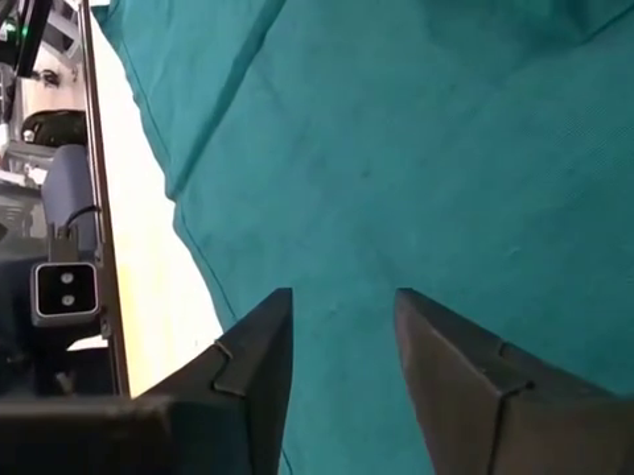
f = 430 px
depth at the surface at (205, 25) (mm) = 247
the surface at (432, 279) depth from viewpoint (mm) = 135
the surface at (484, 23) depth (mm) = 125
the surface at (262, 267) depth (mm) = 201
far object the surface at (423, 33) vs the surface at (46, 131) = surface at (46, 131)
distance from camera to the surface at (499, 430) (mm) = 61
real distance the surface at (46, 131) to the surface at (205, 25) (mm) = 3322
